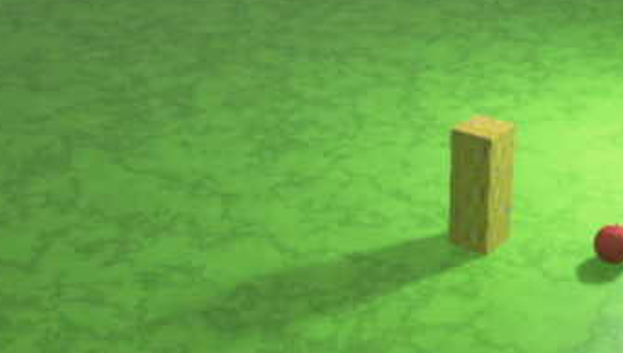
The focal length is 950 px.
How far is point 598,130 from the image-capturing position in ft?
6.251

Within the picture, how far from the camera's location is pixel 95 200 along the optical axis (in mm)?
1717

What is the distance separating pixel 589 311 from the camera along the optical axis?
4.328 ft

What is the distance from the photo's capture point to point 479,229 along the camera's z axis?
1.466 m

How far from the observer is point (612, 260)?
141.1 cm

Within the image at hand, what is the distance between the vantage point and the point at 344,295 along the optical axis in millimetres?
1397
